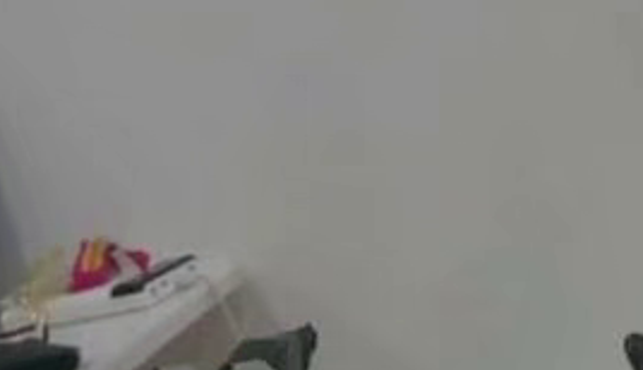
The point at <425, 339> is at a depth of 701 mm.
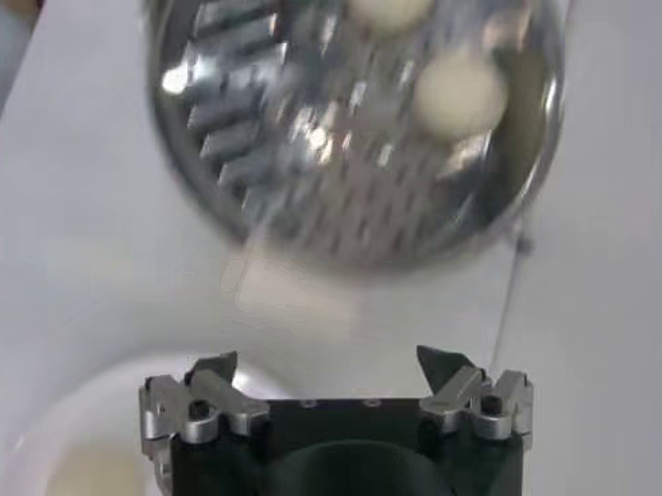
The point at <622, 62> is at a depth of 591 mm.
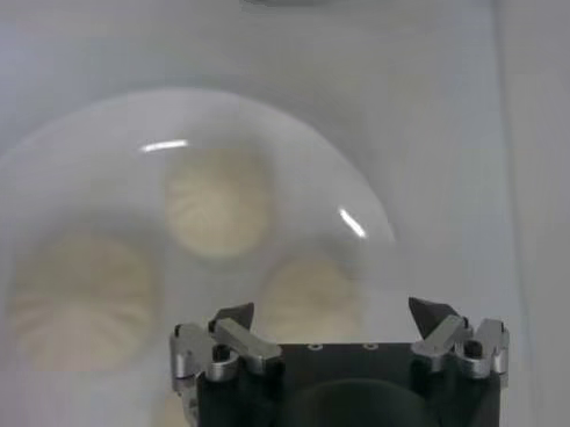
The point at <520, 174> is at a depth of 376 mm.
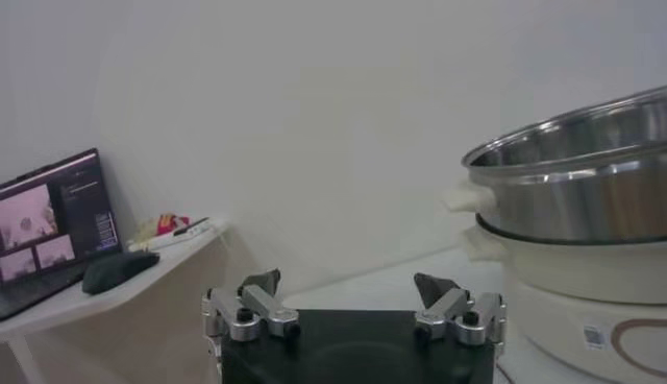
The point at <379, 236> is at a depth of 716 mm.
